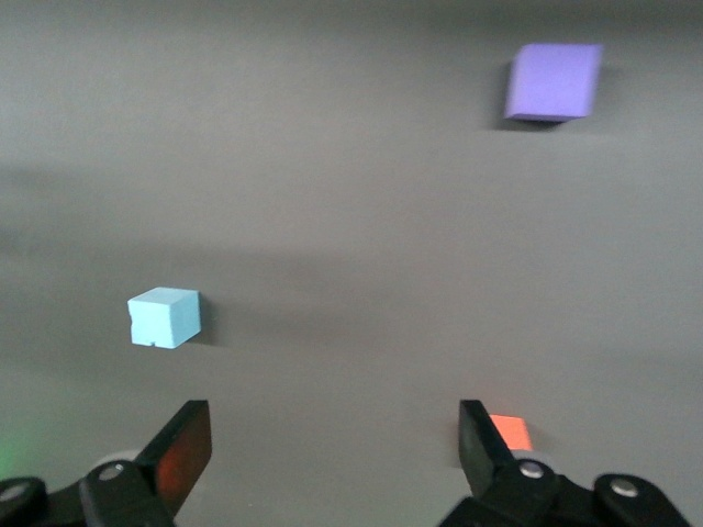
Input: I'd like the distance from the camera to pixel (x=132, y=399).
[A] 96 centimetres [B] 65 centimetres [C] 43 centimetres
Output: B
Input: I'd like the distance from the camera to pixel (x=309, y=339).
[A] 56 centimetres [B] 27 centimetres
Output: A
Input: I'd like the distance from the camera to pixel (x=453, y=52).
[A] 125 centimetres [B] 75 centimetres [C] 44 centimetres
Output: C
Input: I'd like the distance from the camera to pixel (x=235, y=63).
[A] 49 centimetres [B] 22 centimetres [C] 33 centimetres
Output: A
